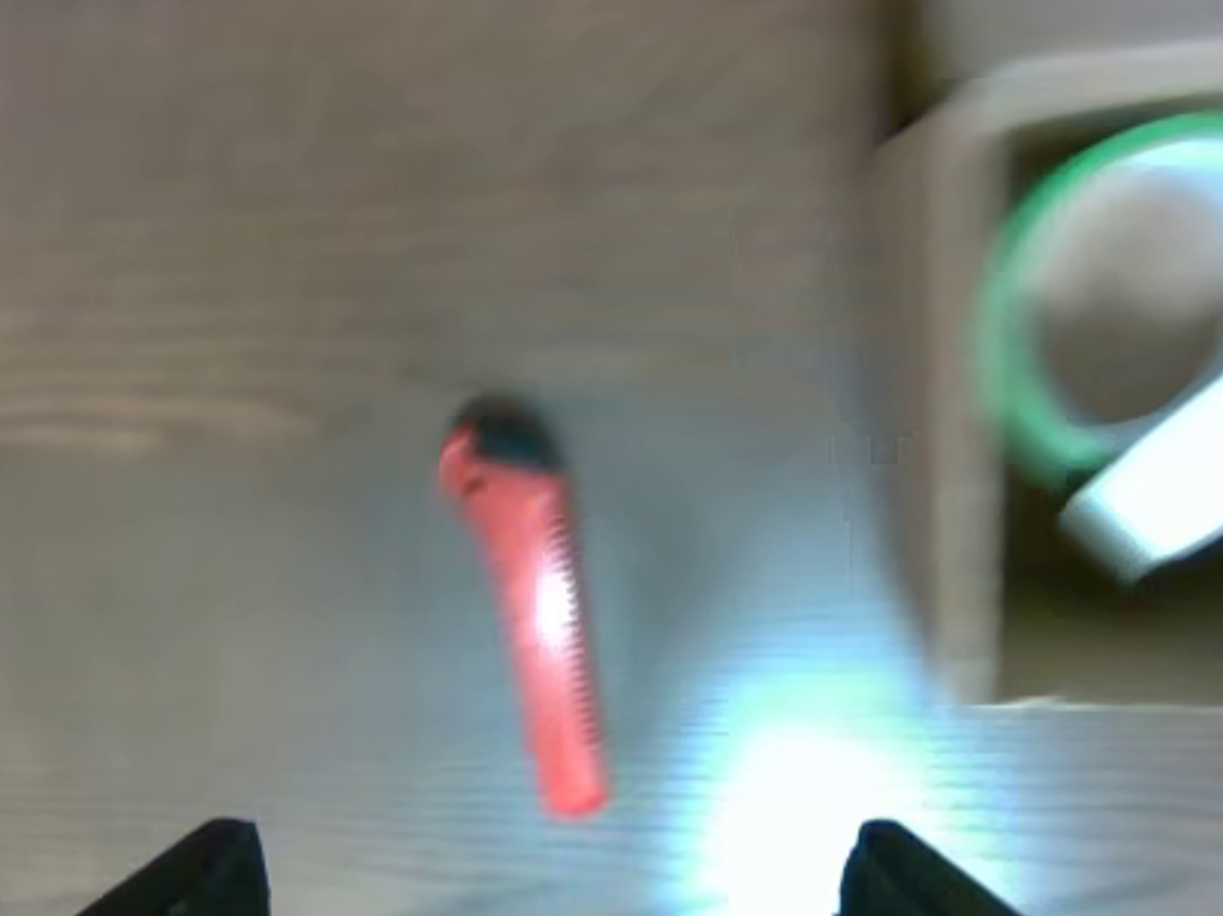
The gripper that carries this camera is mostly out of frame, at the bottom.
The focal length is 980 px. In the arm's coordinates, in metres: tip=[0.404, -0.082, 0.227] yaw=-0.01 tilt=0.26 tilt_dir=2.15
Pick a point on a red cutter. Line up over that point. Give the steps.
Red cutter: at (507, 483)
Spot straight below the gripper: (645, 455)
Gap right in the image ≈ -0.044 m
Gap up in the image ≈ -0.008 m
Image right, in the arm's axes = (cos(yaw), sin(yaw)) = (cos(-0.01), sin(-0.01)) = (1.000, -0.010)
Image up, in the arm's axes = (-sin(yaw), cos(yaw)) = (0.010, 1.000)
Move = gap right × image right + gap up × image up = -0.044 × (1.000, -0.010) + (-0.008) × (0.010, 1.000) = (-0.044, -0.008) m
Goal = tip + move = (0.404, -0.082) + (-0.044, -0.008) = (0.360, -0.090) m
Distance to move = √((-0.044)² + (-0.008)²) = 0.045 m
Lined up to begin with (within 0.02 m)? 0.045 ≥ 0.02, so no
